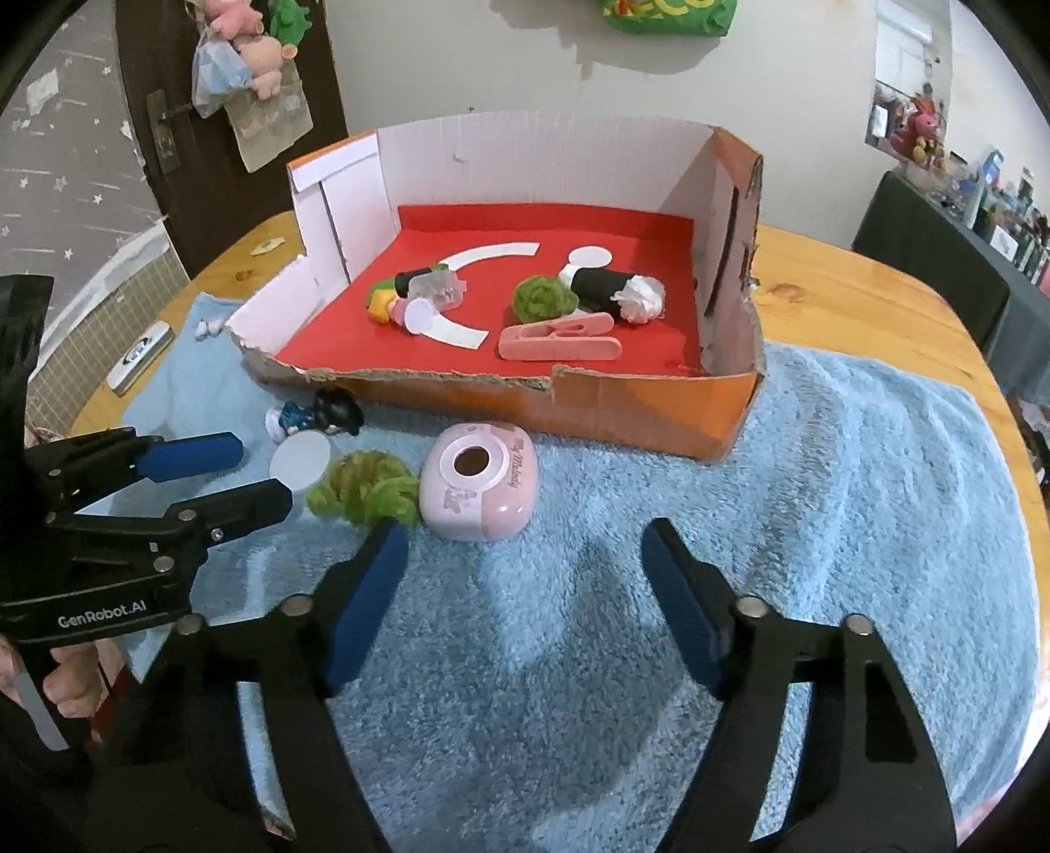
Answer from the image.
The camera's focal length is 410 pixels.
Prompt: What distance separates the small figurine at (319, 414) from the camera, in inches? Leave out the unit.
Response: 7.1

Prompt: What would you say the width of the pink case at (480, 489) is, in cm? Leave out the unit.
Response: 4.4

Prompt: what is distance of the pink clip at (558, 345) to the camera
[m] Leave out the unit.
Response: 0.196

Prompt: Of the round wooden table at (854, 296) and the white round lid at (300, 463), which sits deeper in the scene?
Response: round wooden table

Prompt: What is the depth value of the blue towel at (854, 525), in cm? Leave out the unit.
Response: 13.0

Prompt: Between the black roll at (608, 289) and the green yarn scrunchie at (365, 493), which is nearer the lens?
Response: green yarn scrunchie

